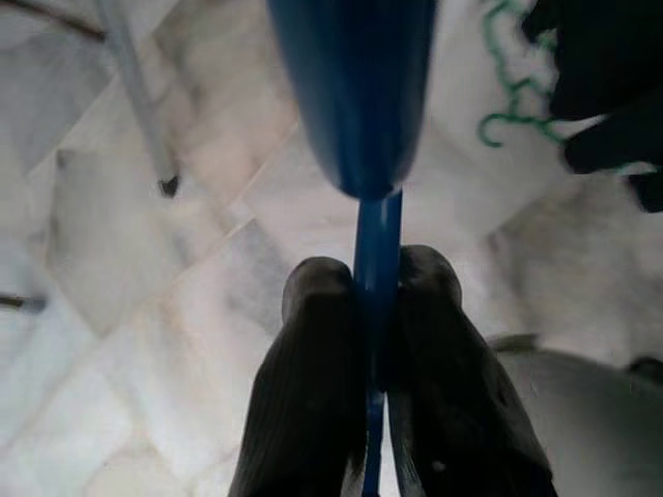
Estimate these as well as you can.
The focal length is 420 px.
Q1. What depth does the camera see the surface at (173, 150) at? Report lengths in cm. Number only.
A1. 70

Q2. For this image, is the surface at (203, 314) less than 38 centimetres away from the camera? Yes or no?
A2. no

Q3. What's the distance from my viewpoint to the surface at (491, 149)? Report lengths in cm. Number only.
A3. 63

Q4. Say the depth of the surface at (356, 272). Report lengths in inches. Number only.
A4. 3

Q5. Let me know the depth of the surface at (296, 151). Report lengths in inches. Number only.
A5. 26

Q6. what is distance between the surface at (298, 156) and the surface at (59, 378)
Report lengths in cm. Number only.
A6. 55

